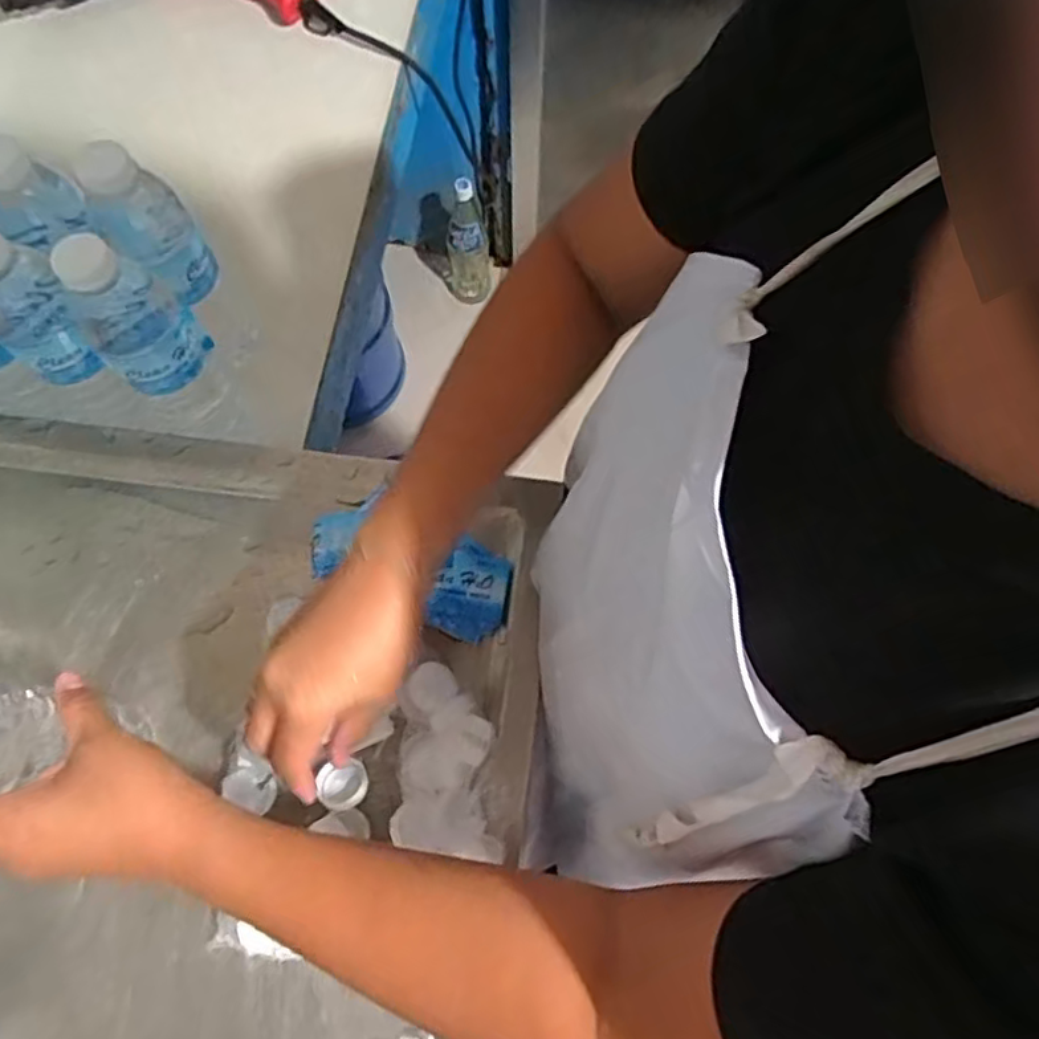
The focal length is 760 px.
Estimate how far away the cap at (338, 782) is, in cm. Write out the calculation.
Opposite edges: (315, 785), (369, 785)
Physical size ~ 3.4 cm
Apparent size = 369 - 315 = 54 px
Depth = focal length * physical size / apparent size = 760 * 3.4 / 54 = 47.9 cm
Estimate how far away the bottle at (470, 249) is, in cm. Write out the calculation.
Opposite edges: (462, 177), (473, 304)
Physical size ~ 25.4 cm
Apparent size = sqrt((473 - 462)**2 + (304 - 177)**2) = 127 px
Depth = focal length * physical size / apparent size = 760 * 25.4 / 127 = 152.0 cm
